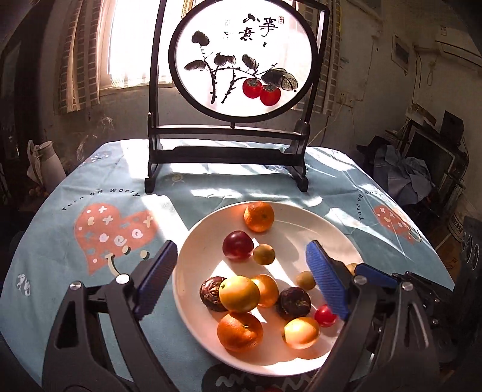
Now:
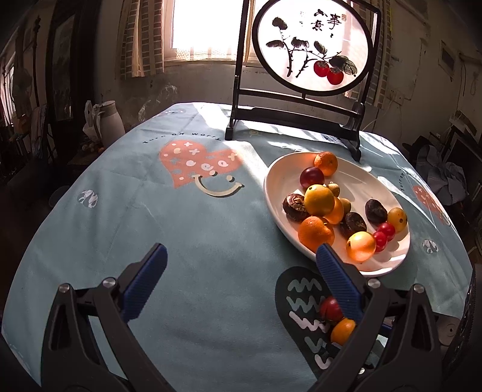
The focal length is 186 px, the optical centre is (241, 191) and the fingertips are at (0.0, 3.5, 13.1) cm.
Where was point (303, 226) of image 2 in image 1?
[220, 328]
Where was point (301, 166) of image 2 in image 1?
[227, 225]
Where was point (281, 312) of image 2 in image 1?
out of view
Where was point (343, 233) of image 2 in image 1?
[280, 315]
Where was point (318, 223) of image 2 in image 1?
[236, 329]
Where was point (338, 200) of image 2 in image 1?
[269, 279]
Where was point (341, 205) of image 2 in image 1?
[274, 285]
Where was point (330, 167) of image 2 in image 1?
[262, 223]
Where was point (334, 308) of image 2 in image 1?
out of view
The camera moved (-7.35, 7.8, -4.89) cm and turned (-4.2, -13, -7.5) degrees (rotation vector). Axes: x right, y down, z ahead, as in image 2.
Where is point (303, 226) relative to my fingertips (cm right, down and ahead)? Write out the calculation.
Match in image 1: (220, 328)
Lens distortion: too large to triangulate
Depth ≈ 19.7 cm
Right of the camera ≈ 7.0 cm
Down from the camera ≈ 3.9 cm
From the fingertips = (right, down, depth) − fingertips = (7.0, 3.9, 19.7) − (0.0, 3.5, 13.1) = (7.0, 0.4, 6.6) cm
Between the fingers? no
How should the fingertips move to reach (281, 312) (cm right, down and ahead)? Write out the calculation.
Match in image 1: out of view, so can't triangulate
Depth ≈ 15.2 cm
Right of the camera ≈ 4.0 cm
Down from the camera ≈ 12.0 cm
From the fingertips = (right, down, depth) − fingertips = (4.0, 12.0, 15.2) − (0.0, 3.5, 13.1) = (4.0, 8.5, 2.1) cm
Between the fingers? no
